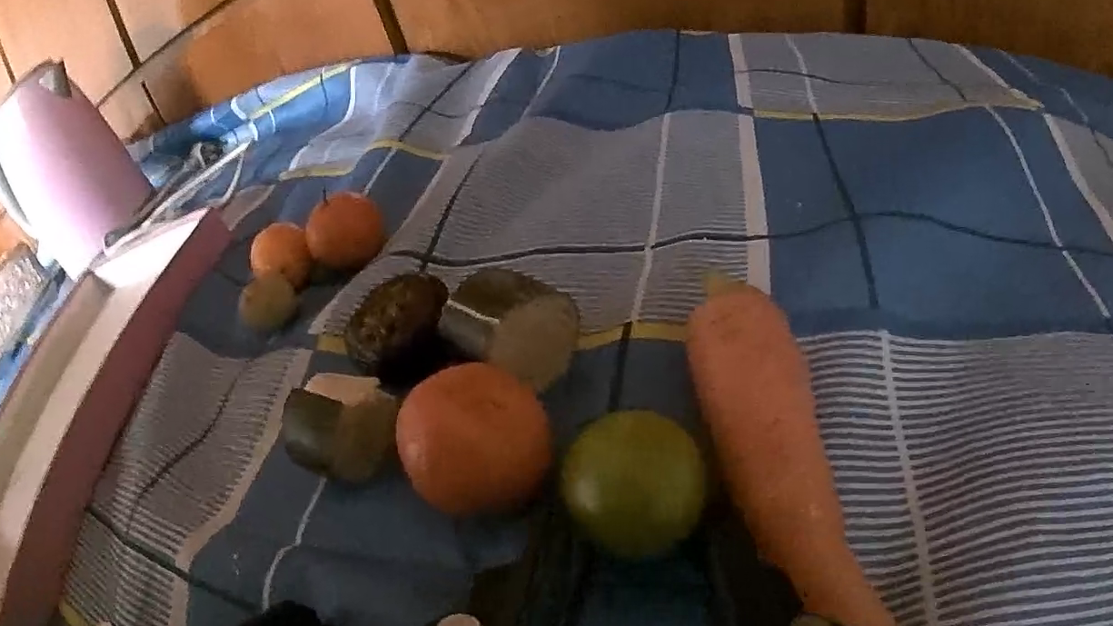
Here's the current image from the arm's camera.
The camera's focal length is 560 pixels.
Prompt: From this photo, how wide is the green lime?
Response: approximately 0.031m

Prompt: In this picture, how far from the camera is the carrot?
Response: approximately 0.121m

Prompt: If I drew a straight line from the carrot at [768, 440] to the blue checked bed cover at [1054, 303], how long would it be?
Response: approximately 0.130m

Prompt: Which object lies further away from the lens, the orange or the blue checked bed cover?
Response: the blue checked bed cover

